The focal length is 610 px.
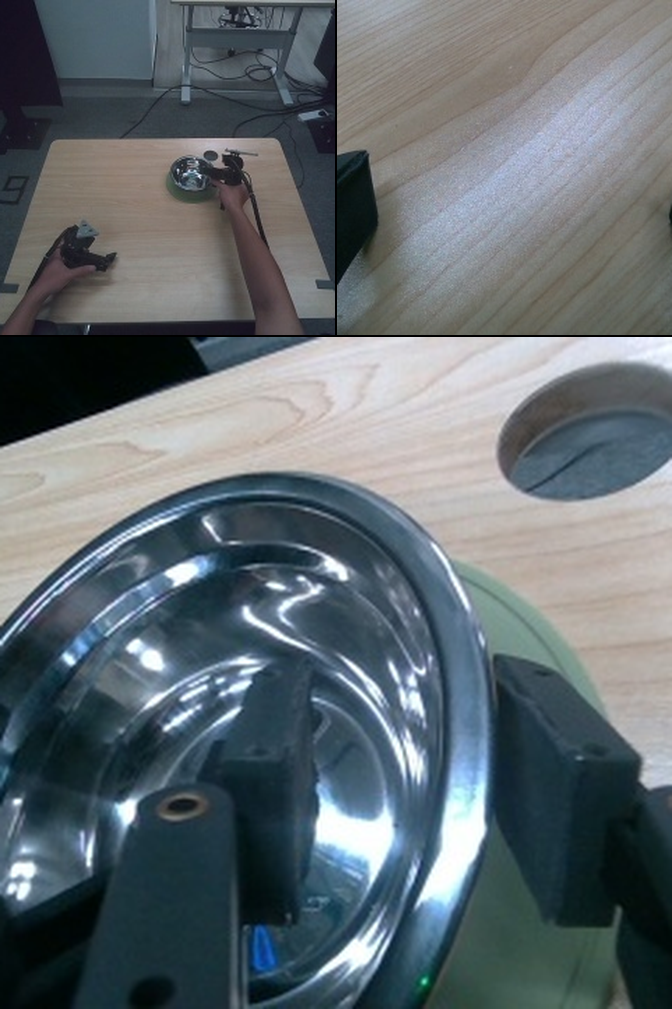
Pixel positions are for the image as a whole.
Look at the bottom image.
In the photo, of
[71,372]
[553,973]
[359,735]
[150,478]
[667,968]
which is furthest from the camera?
[71,372]

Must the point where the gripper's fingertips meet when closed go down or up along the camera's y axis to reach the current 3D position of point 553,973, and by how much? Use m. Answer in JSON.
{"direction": "down", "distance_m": 0.046}

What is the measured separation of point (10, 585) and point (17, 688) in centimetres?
13.7

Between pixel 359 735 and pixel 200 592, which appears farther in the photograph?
pixel 200 592

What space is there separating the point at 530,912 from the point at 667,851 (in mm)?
57

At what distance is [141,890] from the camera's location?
0.058m

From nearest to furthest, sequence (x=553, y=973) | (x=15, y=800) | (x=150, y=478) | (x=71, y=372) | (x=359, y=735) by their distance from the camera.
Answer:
(x=553, y=973), (x=359, y=735), (x=15, y=800), (x=150, y=478), (x=71, y=372)

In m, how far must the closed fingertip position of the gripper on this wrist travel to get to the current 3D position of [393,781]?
0.015

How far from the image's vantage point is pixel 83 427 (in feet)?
1.034

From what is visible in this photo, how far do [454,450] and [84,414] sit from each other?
1264mm

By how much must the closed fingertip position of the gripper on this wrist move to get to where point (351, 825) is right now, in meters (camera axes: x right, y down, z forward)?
(-0.008, 0.024, 0.009)

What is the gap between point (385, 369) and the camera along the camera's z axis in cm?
21.7

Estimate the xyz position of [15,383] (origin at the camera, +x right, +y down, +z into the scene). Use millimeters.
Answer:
(-584, -529, 1115)

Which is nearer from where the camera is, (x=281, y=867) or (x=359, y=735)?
(x=281, y=867)

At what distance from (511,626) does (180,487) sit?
158 mm

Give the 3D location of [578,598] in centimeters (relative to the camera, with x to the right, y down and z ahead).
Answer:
(5.7, -1.7, 14.1)

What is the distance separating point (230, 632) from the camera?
15.8 cm

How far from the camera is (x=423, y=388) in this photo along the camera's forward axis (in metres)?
0.202

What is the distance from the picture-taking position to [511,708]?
0.284ft

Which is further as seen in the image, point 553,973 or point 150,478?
point 150,478

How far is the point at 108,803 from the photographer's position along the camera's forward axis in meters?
0.160

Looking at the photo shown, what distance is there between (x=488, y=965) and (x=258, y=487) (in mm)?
105

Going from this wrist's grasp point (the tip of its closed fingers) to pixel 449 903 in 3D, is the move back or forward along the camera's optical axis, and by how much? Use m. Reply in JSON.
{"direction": "back", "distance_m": 0.044}

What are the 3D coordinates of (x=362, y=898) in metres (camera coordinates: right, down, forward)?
(0.005, 0.039, 0.106)

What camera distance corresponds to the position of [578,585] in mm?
143

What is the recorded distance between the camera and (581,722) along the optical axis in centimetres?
7.8

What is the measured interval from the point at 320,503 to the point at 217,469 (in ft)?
0.460
